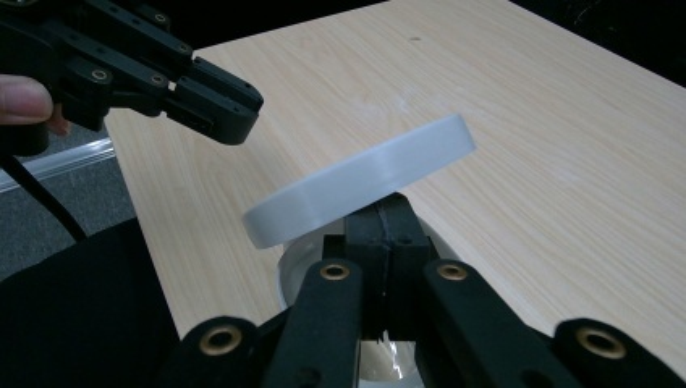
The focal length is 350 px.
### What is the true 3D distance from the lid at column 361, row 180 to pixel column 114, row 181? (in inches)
46.2 inches

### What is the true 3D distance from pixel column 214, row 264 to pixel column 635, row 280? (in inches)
12.2 inches

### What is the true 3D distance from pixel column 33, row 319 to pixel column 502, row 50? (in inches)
21.8 inches

